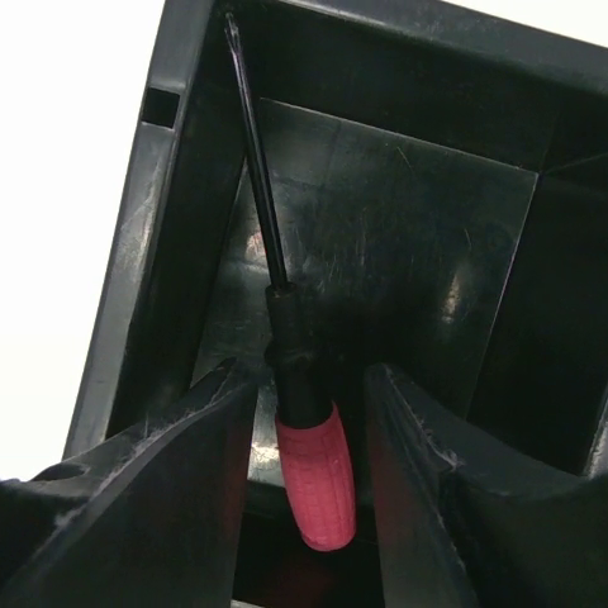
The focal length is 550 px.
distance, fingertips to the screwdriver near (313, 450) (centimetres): 3
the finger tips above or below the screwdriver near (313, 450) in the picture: above
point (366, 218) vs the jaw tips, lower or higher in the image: higher
